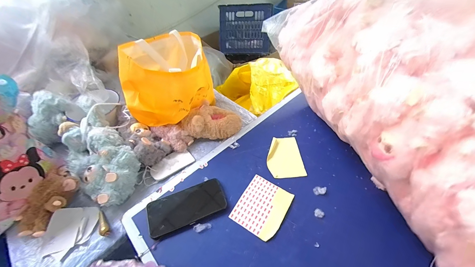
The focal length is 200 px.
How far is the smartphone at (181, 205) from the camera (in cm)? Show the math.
Edge pixels: (147, 223), (223, 190)
Actual size parallel to the image plane ≈ 18.3 cm
Apparent size = √((223 - 147)² + (223 - 190)²) = 83 px
Depth = focal length · actual size / apparent size = 200 · 18.3 / 83 = 44.1 cm
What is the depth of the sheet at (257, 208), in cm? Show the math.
Edge pixels: (277, 185), (249, 231)
Actual size parallel to the image plane ≈ 12.0 cm
Apparent size = √((277 - 249)² + (231 - 185)²) = 54 px
Depth = focal length · actual size / apparent size = 200 · 12.0 / 54 = 44.4 cm
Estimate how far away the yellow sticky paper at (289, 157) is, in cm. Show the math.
Edge pixels: (286, 137), (286, 178)
Actual size parallel to the image plane ≈ 10.7 cm
Apparent size = 178 - 137 = 41 px
Depth = focal length · actual size / apparent size = 200 · 10.7 / 41 = 52.2 cm
